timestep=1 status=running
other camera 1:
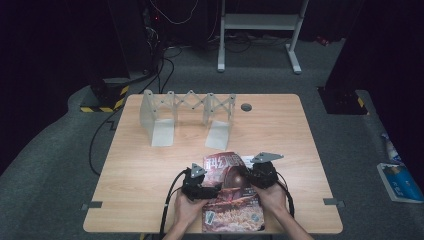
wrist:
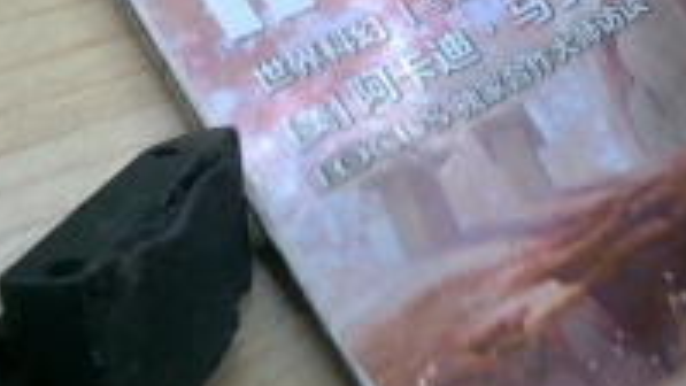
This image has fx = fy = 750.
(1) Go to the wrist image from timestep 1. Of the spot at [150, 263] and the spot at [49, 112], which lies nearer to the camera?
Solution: the spot at [150, 263]
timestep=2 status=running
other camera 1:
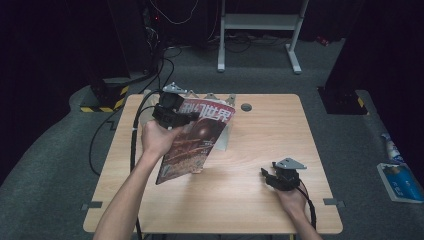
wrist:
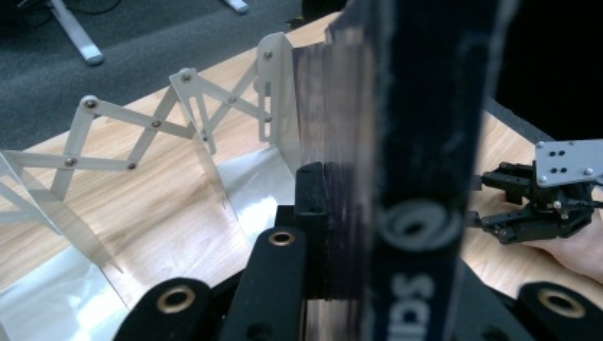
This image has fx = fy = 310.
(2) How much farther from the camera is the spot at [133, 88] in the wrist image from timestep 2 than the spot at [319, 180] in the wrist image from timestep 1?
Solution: 113.9cm
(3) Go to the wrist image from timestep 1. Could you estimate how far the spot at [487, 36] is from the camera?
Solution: 10.9cm
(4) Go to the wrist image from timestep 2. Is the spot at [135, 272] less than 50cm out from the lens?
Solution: yep
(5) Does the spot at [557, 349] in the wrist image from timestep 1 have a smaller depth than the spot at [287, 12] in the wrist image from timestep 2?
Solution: yep
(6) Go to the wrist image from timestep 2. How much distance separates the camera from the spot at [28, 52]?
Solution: 127.8cm
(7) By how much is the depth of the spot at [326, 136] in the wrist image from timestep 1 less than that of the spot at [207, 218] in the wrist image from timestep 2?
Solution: 25.4cm
